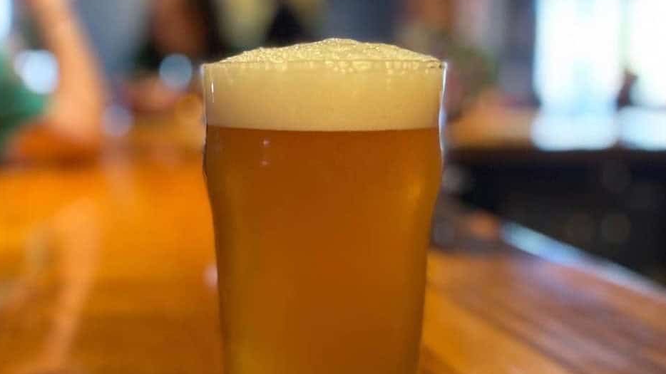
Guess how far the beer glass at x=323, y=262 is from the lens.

16.7 inches

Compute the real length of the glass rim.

3.2 inches

